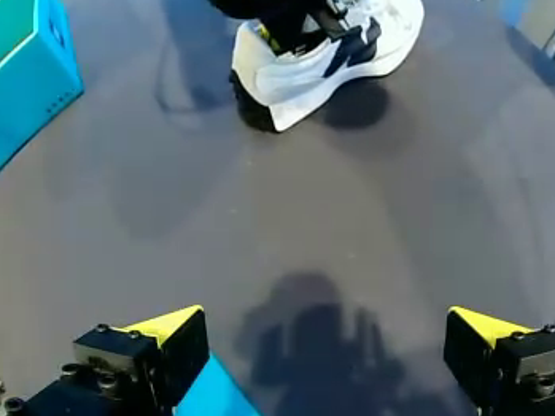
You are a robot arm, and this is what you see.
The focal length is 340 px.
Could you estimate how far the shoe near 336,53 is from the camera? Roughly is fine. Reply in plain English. The distance between the lens and the shoe near 336,53 is 32 centimetres.
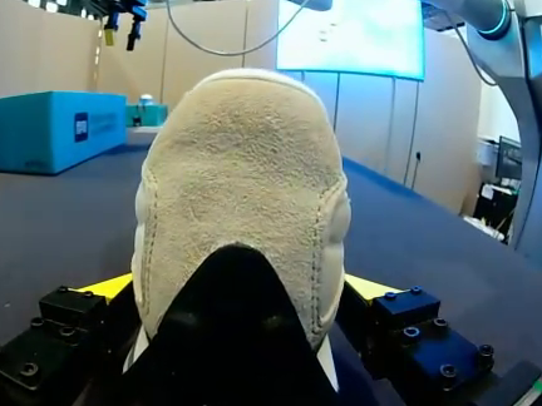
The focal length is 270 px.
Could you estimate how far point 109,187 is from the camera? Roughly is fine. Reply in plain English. The distance between the lens and point 109,187 is 32 centimetres.
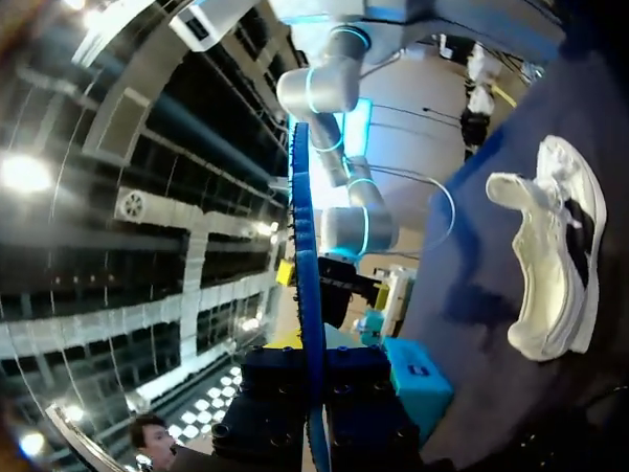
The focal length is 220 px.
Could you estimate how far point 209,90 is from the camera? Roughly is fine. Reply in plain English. The distance between the lens and point 209,90 is 404 centimetres.
